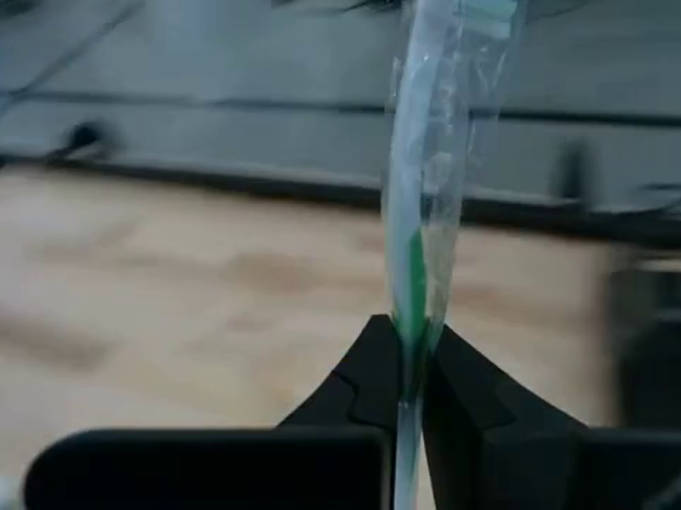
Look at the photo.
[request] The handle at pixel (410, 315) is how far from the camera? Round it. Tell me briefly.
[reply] Maybe 9 centimeters.
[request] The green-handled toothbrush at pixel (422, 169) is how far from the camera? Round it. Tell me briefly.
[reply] Maybe 8 centimeters.
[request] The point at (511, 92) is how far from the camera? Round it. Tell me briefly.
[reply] Maybe 193 centimeters.
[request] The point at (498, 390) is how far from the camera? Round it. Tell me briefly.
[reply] Maybe 7 centimeters.
